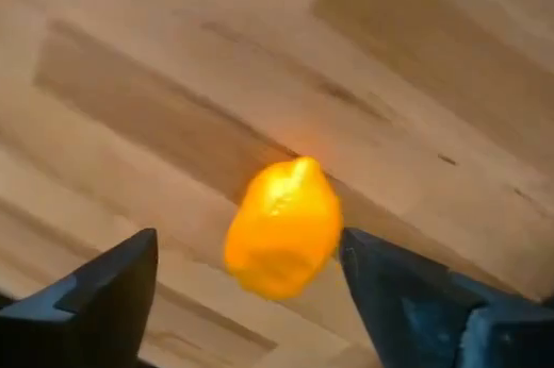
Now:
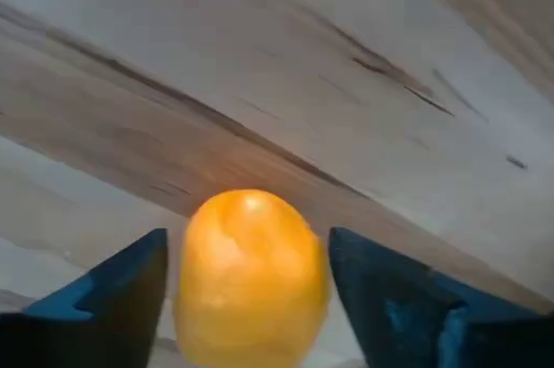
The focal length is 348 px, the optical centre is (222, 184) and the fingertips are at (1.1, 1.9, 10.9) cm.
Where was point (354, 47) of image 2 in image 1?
[319, 80]
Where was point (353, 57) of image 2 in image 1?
[318, 85]
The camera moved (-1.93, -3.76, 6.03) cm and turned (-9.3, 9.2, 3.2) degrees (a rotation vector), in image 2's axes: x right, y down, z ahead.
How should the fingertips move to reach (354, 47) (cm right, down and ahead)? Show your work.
Same point in image 1: (319, 80)
Lens distortion: small
Corrected for the turn = (319, 80) rotated by (9.3, -9.2, -3.2) degrees = (257, 15)
Disparity in x = 257 - 354 = -97 px
Pixels from centre = 257 - 222 = 35 px
Depth = (focal length * move right - pixels from centre * move ahead) / disparity = (348 * (-1.93) - 35 * 6.03) / (-97) = (-671.64 - 211.05) / (-97) = -882.69 / (-97) = 9.1 cm
Right of the camera = (x - centre x) * depth / focal length = (354 - 222) * 9.1 / 348 = 3.5 cm
Down from the camera = (y - centre y) * depth / focal length = (47 - 184) * 9.1 / 348 = -3.6 cm
Offset = (right, down, depth) - fingertips = (3.5, -3.6, 9.1) - (1.1, 1.9, 10.9) = (2.4, -5.5, -1.8) cm
Would the fingertips close on that exact spot? no
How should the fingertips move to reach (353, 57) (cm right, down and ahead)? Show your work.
Same point in image 1: (318, 85)
Lens distortion: small
Corrected for the turn = (318, 85) rotated by (9.3, -9.2, -3.2) degrees = (257, 21)
Disparity in x = 257 - 353 = -96 px
Pixels from centre = 257 - 222 = 35 px
Depth = (focal length * move right - pixels from centre * move ahead) / disparity = (348 * (-1.93) - 35 * 6.03) / (-96) = (-671.64 - 211.05) / (-96) = -882.69 / (-96) = 9.2 cm
Right of the camera = (x - centre x) * depth / focal length = (353 - 222) * 9.2 / 348 = 3.5 cm
Down from the camera = (y - centre y) * depth / focal length = (57 - 184) * 9.2 / 348 = -3.4 cm
Offset = (right, down, depth) - fingertips = (3.5, -3.4, 9.2) - (1.1, 1.9, 10.9) = (2.4, -5.3, -1.7) cm
Would the fingertips close on that exact spot? no
